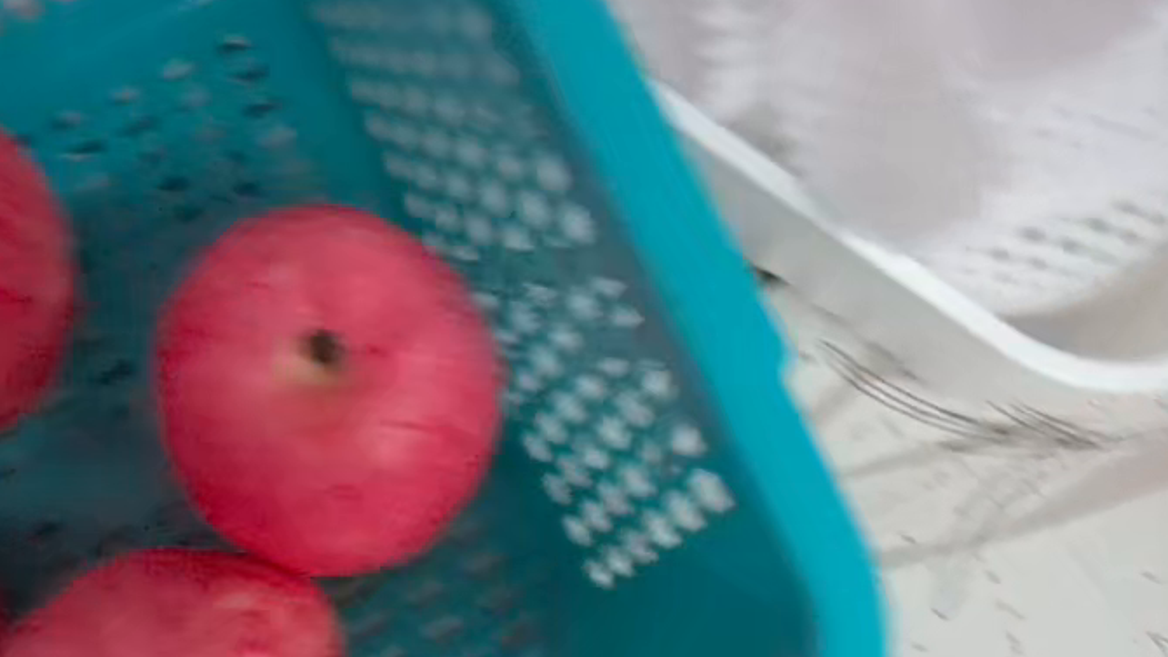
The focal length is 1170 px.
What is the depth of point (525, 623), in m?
0.285
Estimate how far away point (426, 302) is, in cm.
23.0
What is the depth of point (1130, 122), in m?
0.230
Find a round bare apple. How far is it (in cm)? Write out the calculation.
Pixel: (328, 356)
Opposite edges: (157, 391), (499, 391)
Apparent size = 499 − 157 = 342 px
Physical size ≈ 6.5 cm
Distance from the camera = focal length × physical size / apparent size = 1170 × 6.5 / 342 = 22.2 cm
